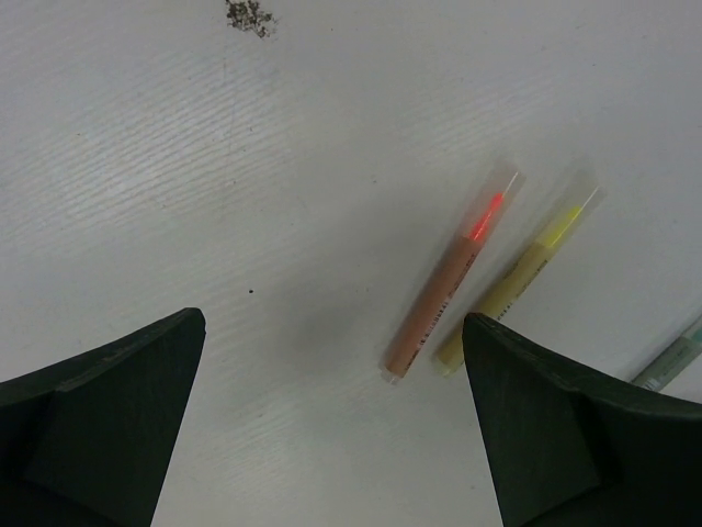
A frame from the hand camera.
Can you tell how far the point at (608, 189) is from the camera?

Estimated at 0.212 metres.

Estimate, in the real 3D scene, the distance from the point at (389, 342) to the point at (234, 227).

I'd say 0.095 metres.

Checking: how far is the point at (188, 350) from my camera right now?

It's roughly 0.136 metres from the lens.

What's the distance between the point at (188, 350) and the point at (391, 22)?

They're about 0.162 metres apart.

